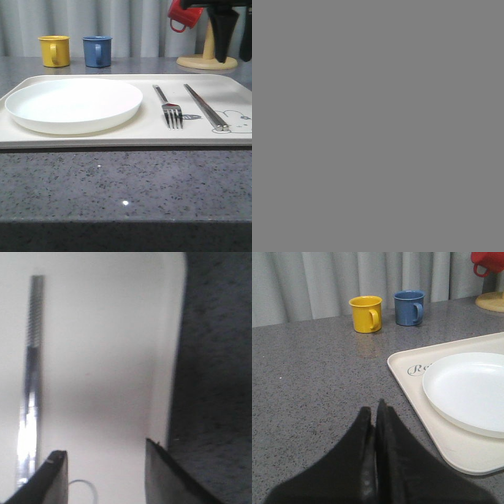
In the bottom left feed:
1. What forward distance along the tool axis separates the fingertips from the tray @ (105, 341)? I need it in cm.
8.4 cm
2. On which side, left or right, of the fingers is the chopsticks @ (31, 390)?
left
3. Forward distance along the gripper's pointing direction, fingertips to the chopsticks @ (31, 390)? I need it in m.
0.075 m
